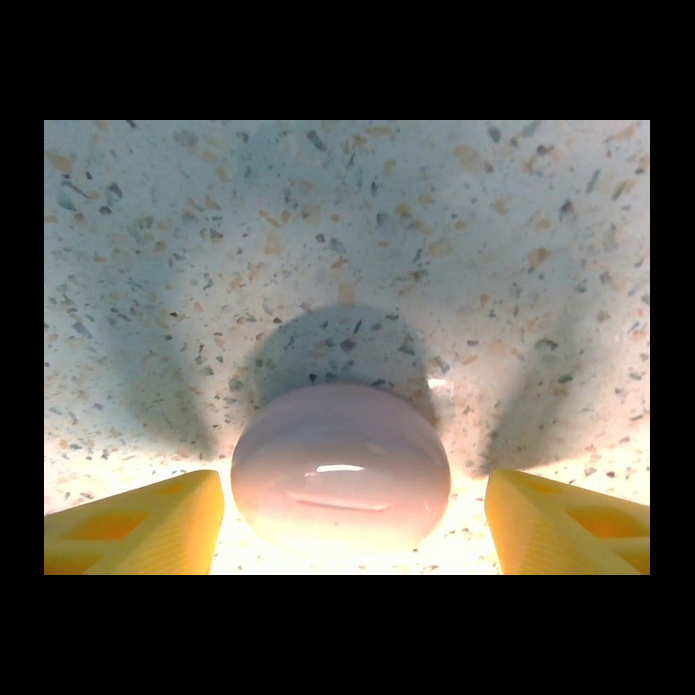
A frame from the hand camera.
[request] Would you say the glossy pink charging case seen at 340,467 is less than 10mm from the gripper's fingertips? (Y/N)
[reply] N.
